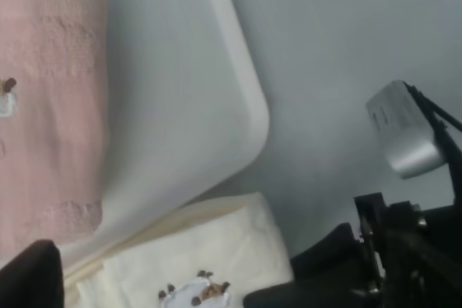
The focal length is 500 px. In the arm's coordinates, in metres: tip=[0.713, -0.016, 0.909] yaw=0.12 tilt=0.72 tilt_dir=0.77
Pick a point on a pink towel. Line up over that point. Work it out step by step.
Pink towel: pixel (17, 107)
Where the gripper would land: (50, 205)
Error right in the picture: about -0.015 m
Error up in the picture: about 0.044 m
Picture right, in the arm's axes = (cos(yaw), sin(yaw)) = (cos(0.12), sin(0.12)) = (0.993, 0.120)
Picture up, in the arm's axes = (-sin(yaw), cos(yaw)) = (-0.120, 0.993)
Move = error right * picture right + error up * picture up = -0.015 * (0.993, 0.120) + 0.044 * (-0.120, 0.993) = (-0.020, 0.042) m
Goal = tip + move = (0.713, -0.016) + (-0.020, 0.042) = (0.693, 0.026) m
Length of the move = sqrt((-0.020)^2 + 0.042^2) = 0.047 m
Lined up already (within 0.02 m)? 0.047 >= 0.02, so no
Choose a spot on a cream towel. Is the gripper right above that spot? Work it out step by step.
Cream towel: pixel (207, 273)
Where the gripper would land: (50, 205)
Error right in the picture: about 0.103 m
Error up in the picture: about -0.052 m
Picture right, in the arm's axes = (cos(yaw), sin(yaw)) = (cos(0.12), sin(0.12)) = (0.993, 0.120)
Picture up, in the arm's axes = (-sin(yaw), cos(yaw)) = (-0.120, 0.993)
Move = error right * picture right + error up * picture up = 0.103 * (0.993, 0.120) + (-0.052) * (-0.120, 0.993) = (0.109, -0.039) m
Goal = tip + move = (0.713, -0.016) + (0.109, -0.039) = (0.822, -0.055) m
Length of the move = sqrt(0.109^2 + (-0.039)^2) = 0.116 m
Lined up (within 0.02 m)? 0.116 >= 0.02, so no
